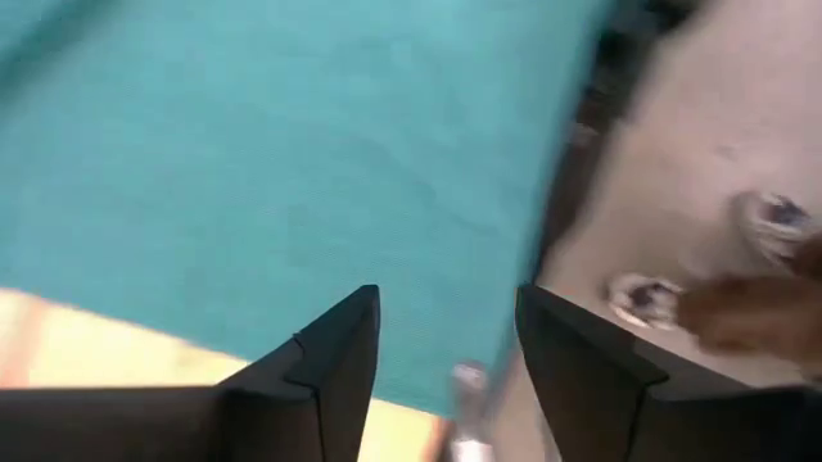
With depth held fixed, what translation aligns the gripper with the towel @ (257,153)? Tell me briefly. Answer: Move 0.089 m to the left and 0.023 m up.
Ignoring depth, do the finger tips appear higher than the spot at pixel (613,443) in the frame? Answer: Yes.
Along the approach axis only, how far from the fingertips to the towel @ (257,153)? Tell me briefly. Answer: 0.112 m from the fingertips.
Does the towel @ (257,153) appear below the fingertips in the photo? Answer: No.
